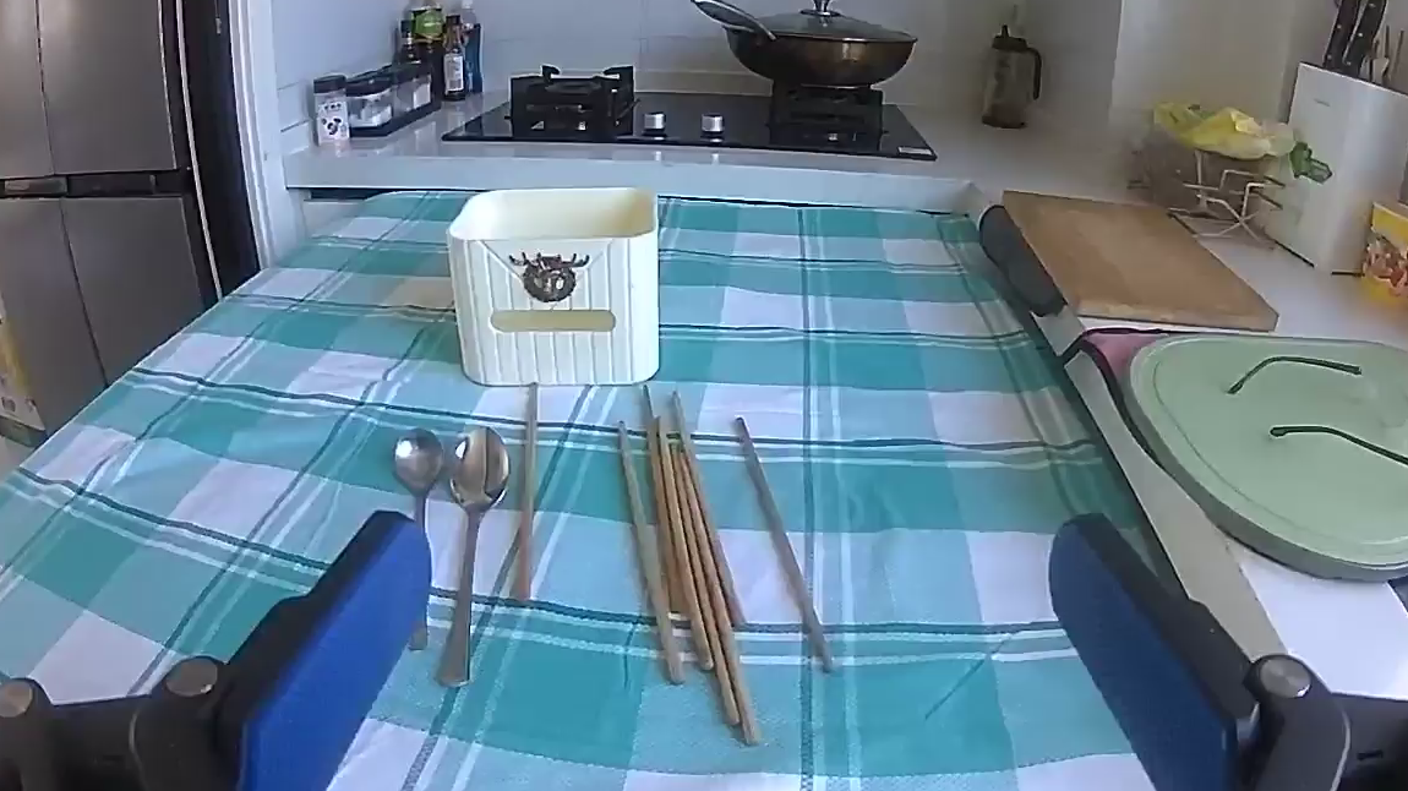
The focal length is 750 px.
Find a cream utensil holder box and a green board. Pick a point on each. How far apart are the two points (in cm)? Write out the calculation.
Cream utensil holder box: pixel (556, 285), depth ≈ 55.2 cm
Green board: pixel (1351, 448), depth ≈ 37.1 cm
Offset in the image plane ≈ 55.7 cm
Depth offset = 55.2 - 37.1 = 18.1 cm
Distance = √(offset in the image plane² + depth offset²) = √(55.7² + 18.1²) = 58.6 cm
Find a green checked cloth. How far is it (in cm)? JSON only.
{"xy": [871, 425], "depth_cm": 55.3}
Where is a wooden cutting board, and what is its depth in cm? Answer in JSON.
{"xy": [1130, 260], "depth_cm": 67.3}
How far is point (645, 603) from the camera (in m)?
0.39
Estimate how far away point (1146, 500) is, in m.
0.43
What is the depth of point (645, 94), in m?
1.49
